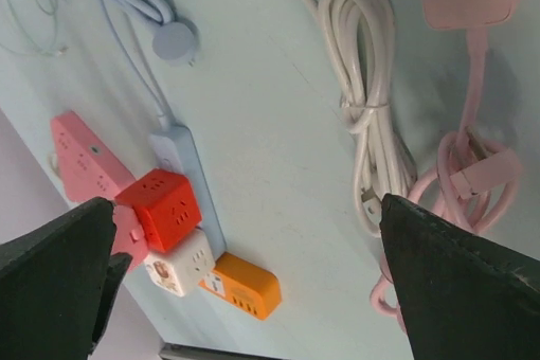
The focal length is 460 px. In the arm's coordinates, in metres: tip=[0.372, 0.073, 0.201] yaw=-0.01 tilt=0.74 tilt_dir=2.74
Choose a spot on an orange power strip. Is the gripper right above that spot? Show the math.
Orange power strip: pixel (239, 282)
Where the gripper would land: (453, 35)
Gap right in the picture ≈ -0.149 m
Gap up in the picture ≈ -0.326 m
Picture right, in the arm's axes = (cos(yaw), sin(yaw)) = (cos(-0.01), sin(-0.01)) = (1.000, -0.010)
Picture up, in the arm's axes = (-sin(yaw), cos(yaw)) = (0.010, 1.000)
Move = gap right × picture right + gap up × picture up = -0.149 × (1.000, -0.010) + (-0.326) × (0.010, 1.000) = (-0.152, -0.325) m
New position = tip + move = (0.372, 0.073) + (-0.152, -0.325) = (0.220, -0.252) m
Distance to move = √((-0.152)² + (-0.325)²) = 0.359 m
Lined up (within 0.02 m)? 0.359 ≥ 0.02, so no
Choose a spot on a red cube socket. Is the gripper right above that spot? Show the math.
Red cube socket: pixel (159, 195)
Where the gripper would land: (453, 35)
Gap right in the picture ≈ -0.219 m
Gap up in the picture ≈ -0.206 m
Picture right, in the arm's axes = (cos(yaw), sin(yaw)) = (cos(-0.01), sin(-0.01)) = (1.000, -0.010)
Picture up, in the arm's axes = (-sin(yaw), cos(yaw)) = (0.010, 1.000)
Move = gap right × picture right + gap up × picture up = -0.219 × (1.000, -0.010) + (-0.206) × (0.010, 1.000) = (-0.221, -0.204) m
New position = tip + move = (0.372, 0.073) + (-0.221, -0.204) = (0.151, -0.131) m
Distance to move = √((-0.221)² + (-0.204)²) = 0.301 m
Lined up (within 0.02 m)? 0.301 ≥ 0.02, so no
